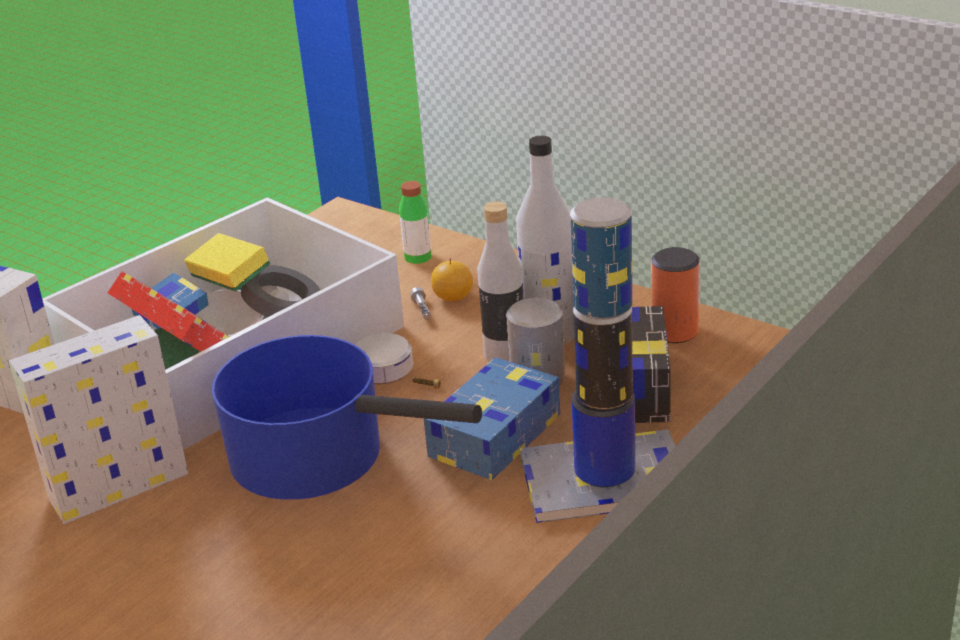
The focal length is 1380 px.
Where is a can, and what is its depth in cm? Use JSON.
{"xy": [603, 360], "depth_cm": 155.1}
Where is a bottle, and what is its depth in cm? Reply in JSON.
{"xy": [414, 224], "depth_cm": 214.6}
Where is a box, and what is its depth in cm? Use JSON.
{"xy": [504, 421], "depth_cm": 169.7}
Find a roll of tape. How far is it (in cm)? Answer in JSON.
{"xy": [280, 280], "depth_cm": 204.7}
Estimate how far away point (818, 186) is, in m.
2.10
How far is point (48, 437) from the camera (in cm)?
161.7
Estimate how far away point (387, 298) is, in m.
1.98
